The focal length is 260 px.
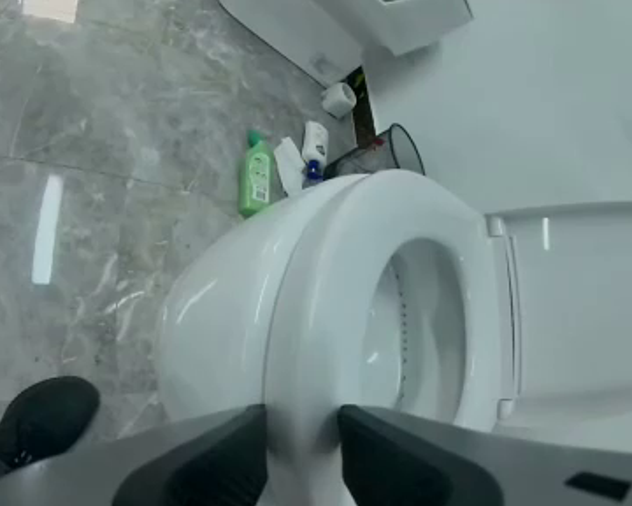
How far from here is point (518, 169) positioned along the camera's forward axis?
2.233 ft

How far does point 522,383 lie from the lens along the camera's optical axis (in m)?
0.414

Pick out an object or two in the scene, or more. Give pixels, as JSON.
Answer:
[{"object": "toilet seat", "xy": [329, 280]}, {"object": "toilet bowl", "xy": [206, 332]}]

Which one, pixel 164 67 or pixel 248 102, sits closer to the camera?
pixel 164 67

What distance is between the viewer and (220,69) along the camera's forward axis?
65.4cm

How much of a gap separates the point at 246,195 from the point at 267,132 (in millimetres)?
254

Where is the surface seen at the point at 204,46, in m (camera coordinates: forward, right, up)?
(0.626, -0.307, 0.594)

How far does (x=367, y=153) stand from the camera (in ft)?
2.665

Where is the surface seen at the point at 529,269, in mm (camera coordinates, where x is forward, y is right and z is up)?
(443, 416, -25)

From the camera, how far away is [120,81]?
0.447m

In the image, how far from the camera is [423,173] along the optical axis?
86.4cm

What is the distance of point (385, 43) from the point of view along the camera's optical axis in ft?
2.574

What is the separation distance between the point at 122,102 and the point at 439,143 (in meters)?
0.932

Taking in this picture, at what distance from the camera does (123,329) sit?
15.61 inches

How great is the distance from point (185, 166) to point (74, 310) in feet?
1.195

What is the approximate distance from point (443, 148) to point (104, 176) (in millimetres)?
964

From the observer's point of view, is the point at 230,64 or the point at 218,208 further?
the point at 230,64

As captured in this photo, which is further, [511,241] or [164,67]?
[164,67]
